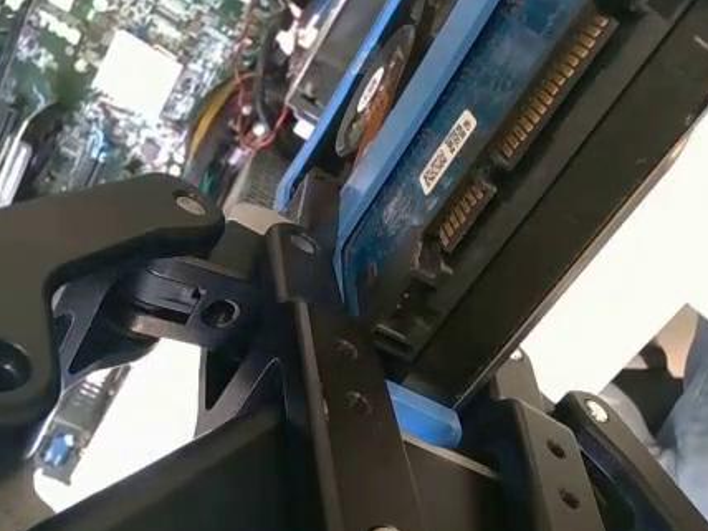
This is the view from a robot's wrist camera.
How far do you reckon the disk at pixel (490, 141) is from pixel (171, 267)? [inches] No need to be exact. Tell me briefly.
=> I get 2 in.
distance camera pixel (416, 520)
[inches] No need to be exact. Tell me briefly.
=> It's about 3 in away.
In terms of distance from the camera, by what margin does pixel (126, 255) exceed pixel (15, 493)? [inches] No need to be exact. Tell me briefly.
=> by 1 in
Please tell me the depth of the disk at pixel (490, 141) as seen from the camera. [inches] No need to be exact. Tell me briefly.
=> Roughly 4 in.
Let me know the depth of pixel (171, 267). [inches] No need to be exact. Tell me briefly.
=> Approximately 4 in.
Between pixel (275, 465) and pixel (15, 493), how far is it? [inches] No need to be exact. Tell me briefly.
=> That's roughly 1 in.
